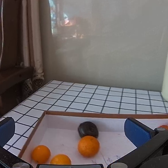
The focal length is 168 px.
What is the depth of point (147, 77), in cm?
59.1
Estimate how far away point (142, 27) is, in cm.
54.9
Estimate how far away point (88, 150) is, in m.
0.271
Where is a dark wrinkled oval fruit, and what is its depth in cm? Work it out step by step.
Position in the image: (88, 128)
Edge pixels: (77, 129), (97, 129)
Span in the image = 97 − 77 = 20 px
Actual span ≈ 4.1 cm
Depth = focal length × actual span / span in the image = 168 × 4.1 / 20 = 34.4 cm
